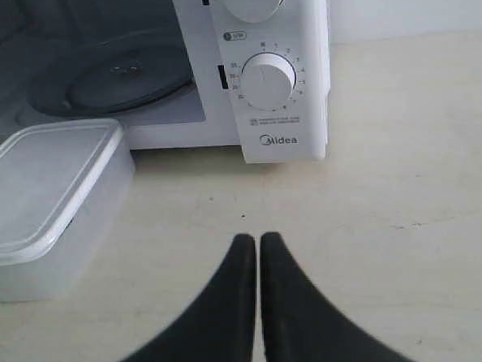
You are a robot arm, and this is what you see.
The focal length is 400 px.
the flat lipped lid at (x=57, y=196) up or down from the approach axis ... down
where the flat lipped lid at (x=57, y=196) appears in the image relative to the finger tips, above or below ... above
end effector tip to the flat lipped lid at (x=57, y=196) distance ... 28cm
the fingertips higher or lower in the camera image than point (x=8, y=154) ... lower
